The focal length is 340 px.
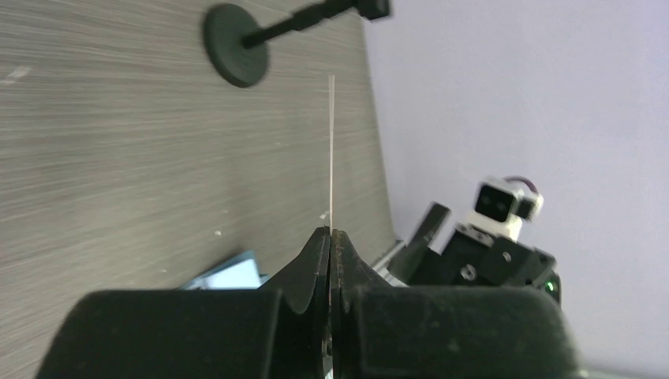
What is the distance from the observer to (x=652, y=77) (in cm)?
59.3

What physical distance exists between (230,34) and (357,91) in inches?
14.65

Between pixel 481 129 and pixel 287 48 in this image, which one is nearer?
pixel 287 48

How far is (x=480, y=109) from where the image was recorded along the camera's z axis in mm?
746

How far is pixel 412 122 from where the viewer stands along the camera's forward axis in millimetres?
830

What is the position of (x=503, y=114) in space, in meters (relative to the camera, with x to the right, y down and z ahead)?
(0.362, -0.162, 0.725)

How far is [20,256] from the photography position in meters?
0.269

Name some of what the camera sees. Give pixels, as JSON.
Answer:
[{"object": "orange card", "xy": [331, 150]}]

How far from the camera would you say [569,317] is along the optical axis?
73.9cm

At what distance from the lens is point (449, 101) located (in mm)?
776

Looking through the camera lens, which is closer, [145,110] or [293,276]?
[293,276]

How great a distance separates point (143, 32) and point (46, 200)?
199mm

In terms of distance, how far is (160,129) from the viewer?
1.223 feet

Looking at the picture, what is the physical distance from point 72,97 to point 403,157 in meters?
0.689

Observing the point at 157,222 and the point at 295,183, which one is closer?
the point at 157,222

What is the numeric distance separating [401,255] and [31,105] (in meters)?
0.350

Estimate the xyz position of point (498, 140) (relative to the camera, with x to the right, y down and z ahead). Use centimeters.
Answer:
(35.7, -10.8, 74.0)

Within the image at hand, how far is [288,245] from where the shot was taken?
53.6 centimetres
